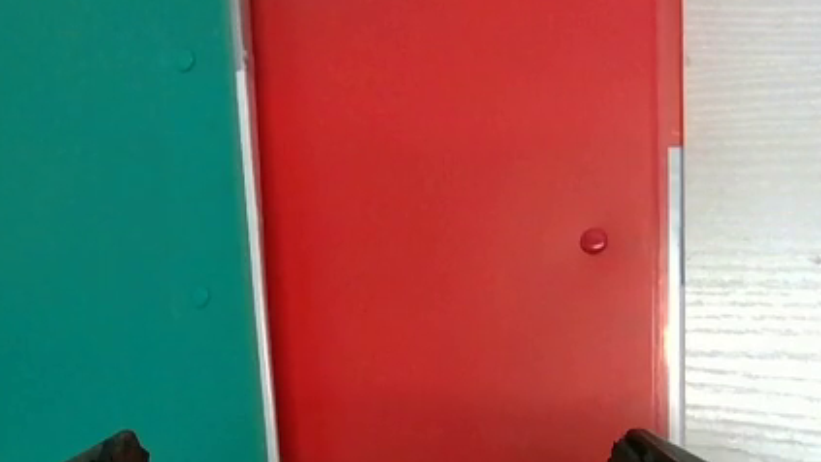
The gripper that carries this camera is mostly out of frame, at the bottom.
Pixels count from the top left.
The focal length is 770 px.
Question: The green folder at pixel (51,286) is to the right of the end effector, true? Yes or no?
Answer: No.

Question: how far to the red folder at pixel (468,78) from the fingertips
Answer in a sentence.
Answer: The separation between the fingertips and the red folder at pixel (468,78) measures 6 inches.

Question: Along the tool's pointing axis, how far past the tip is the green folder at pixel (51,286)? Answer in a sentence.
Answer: In the pointing direction, the distance still to close between the jaws and the green folder at pixel (51,286) is 5 inches.

